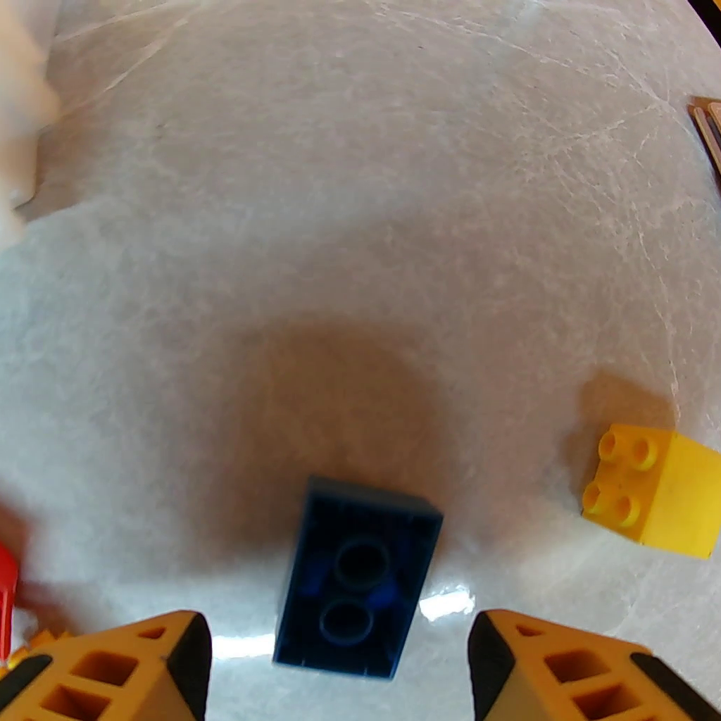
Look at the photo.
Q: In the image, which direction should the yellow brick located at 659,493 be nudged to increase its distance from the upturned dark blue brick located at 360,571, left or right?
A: right
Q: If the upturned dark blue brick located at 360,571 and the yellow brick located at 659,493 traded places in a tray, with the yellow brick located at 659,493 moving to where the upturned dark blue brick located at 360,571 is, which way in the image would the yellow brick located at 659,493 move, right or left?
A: left
